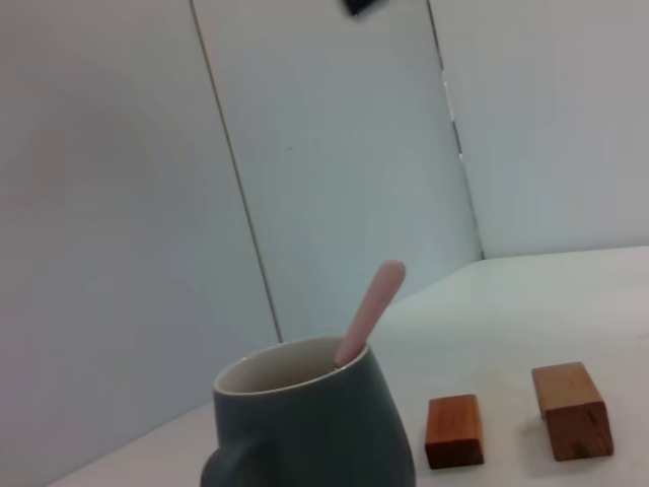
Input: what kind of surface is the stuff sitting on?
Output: A plain white tabletop-like surface.
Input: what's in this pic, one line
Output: A dark mug holding something with a pink handle, next to two wooden blocks on a white surface.
Input: camera to the pink spoon seen at (370, 314) distance pls
Give it in centimeters.
Output: approximately 30.1 centimetres
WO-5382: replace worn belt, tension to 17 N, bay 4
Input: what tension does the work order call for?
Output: It calls for 17 N.
Input: Pixel (605, 112) — depth? Give it in centimeters.
Output: approximately 72.5 centimetres
Input: Tell me: pixel (271, 447) or pixel (117, 291), which is nearer the camera?
Output: pixel (271, 447)
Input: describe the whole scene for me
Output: A dark grey-green mug with a pale inside sits in the foreground with a pink handle sticking out of it. Two brown wooden blocks are to its right on a white surface. White panels with visible seams stand behind, and there's a dark blur at the top edge.
